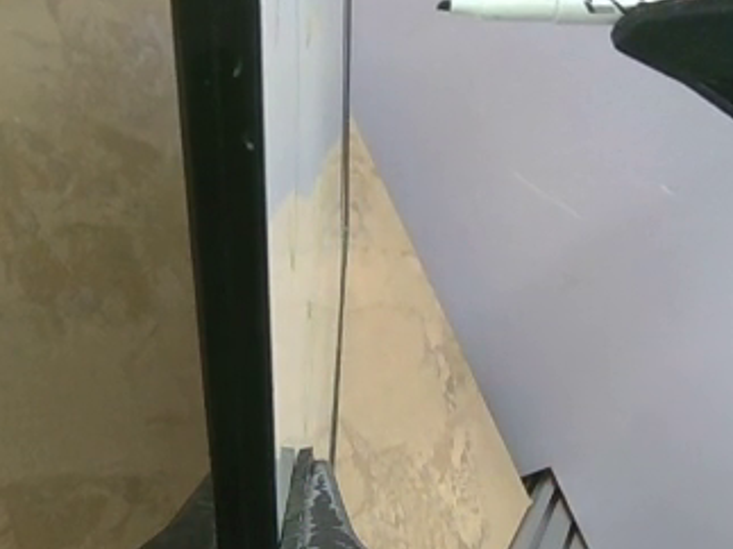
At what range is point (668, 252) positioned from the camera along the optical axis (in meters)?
0.634

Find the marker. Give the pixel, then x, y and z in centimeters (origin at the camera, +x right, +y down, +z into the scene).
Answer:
(554, 5), at (5.2, -7.5, 25.5)

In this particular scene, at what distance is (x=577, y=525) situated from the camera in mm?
686

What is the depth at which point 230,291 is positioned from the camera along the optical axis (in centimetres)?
7.0

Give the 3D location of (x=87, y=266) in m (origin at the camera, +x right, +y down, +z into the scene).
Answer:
(-0.103, -0.003, 0.321)

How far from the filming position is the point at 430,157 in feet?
2.223

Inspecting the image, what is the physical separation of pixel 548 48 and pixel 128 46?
33.3 cm

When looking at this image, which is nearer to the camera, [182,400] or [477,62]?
[182,400]

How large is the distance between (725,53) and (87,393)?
0.222 meters

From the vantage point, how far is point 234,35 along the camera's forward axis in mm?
60

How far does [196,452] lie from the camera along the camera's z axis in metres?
0.330

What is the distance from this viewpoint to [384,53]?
0.677 metres

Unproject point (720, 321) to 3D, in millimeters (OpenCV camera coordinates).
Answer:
(247, 33, 630)

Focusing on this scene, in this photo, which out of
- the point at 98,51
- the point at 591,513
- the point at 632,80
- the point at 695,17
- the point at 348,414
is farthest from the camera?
the point at 591,513

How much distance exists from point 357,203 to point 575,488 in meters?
0.285

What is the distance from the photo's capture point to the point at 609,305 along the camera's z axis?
65.3cm

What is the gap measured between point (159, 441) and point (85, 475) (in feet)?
0.138

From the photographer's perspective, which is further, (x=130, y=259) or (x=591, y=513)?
(x=591, y=513)
